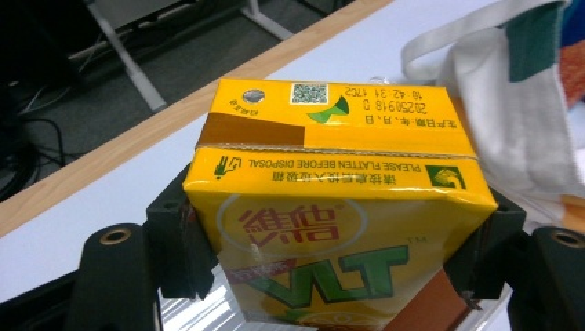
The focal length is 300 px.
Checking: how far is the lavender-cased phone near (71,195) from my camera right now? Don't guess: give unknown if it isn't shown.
unknown
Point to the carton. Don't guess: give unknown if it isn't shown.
(330,171)
